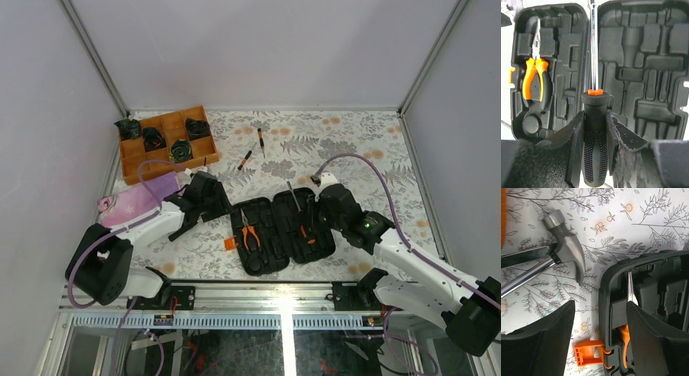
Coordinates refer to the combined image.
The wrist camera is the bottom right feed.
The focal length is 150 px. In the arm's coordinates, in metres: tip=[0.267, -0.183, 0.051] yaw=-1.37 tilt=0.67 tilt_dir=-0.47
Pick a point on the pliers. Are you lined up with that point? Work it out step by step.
Pliers: pixel (630, 285)
Where the gripper would land if it went straight down: (585, 288)
Gap right in the image: about 0.050 m
Gap up in the image: about 0.002 m
Image right, in the arm's axes = (cos(yaw), sin(yaw)) = (cos(-1.37), sin(-1.37)) = (0.199, -0.980)
Image up, in the arm's axes = (-sin(yaw), cos(yaw)) = (0.980, 0.199)
Move = gap right * image right + gap up * image up = 0.050 * (0.199, -0.980) + 0.002 * (0.980, 0.199) = (0.012, -0.049) m
New position = tip + move = (0.267, -0.183) + (0.012, -0.049) = (0.279, -0.232) m
Distance to move = sqrt(0.012^2 + (-0.049)^2) = 0.050 m
Lined up (within 0.02 m)? 0.050 >= 0.02, so no
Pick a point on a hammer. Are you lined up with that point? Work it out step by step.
Hammer: pixel (564, 241)
Where the gripper would land if it went straight down: (585, 288)
Gap right in the image: about -0.024 m
Gap up in the image: about 0.058 m
Image right, in the arm's axes = (cos(yaw), sin(yaw)) = (cos(-1.37), sin(-1.37)) = (0.199, -0.980)
Image up, in the arm's axes = (-sin(yaw), cos(yaw)) = (0.980, 0.199)
Move = gap right * image right + gap up * image up = -0.024 * (0.199, -0.980) + 0.058 * (0.980, 0.199) = (0.052, 0.035) m
New position = tip + move = (0.267, -0.183) + (0.052, 0.035) = (0.319, -0.148) m
Distance to move = sqrt(0.052^2 + 0.035^2) = 0.063 m
Lined up (within 0.02 m)? 0.063 >= 0.02, so no
